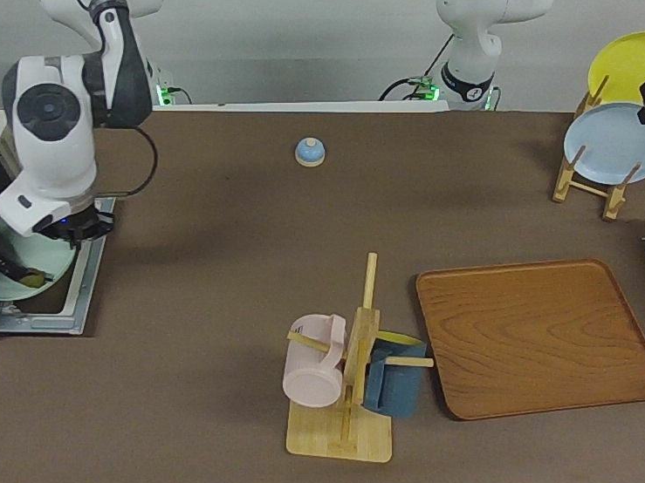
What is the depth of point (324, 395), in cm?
69.7
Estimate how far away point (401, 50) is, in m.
1.87
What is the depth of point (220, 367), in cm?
89.2
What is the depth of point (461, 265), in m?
1.00
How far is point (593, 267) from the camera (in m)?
1.01
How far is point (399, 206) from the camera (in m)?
1.09
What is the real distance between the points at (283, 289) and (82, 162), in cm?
44.8
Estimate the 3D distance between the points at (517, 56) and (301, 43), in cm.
77.4
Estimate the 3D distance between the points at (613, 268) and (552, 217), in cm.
14.2
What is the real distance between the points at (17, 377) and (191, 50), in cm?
128.3
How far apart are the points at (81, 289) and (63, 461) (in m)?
0.27
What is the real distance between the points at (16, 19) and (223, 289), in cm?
129.6
